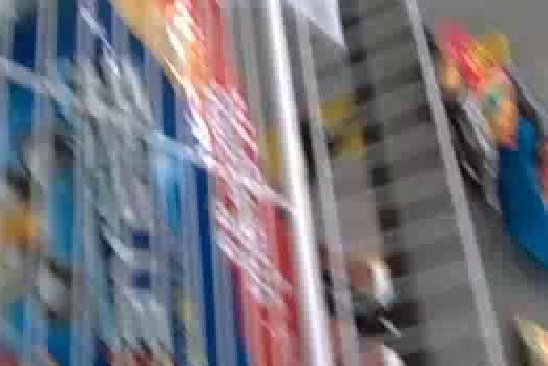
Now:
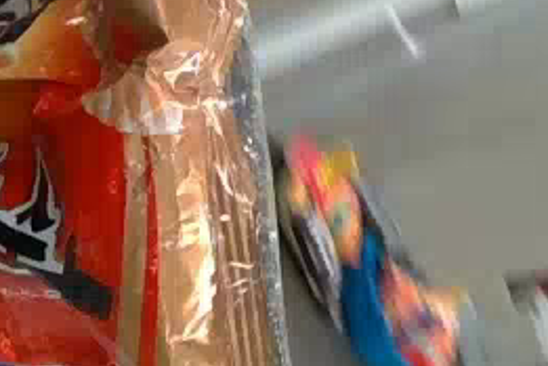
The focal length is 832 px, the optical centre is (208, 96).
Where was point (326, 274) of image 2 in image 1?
[481, 154]
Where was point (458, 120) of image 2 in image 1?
out of view
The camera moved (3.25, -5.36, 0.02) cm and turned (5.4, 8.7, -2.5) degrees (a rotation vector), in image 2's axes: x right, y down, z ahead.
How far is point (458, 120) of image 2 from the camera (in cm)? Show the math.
Match in image 1: out of view, so can't triangulate
Depth ≈ 165.4 cm
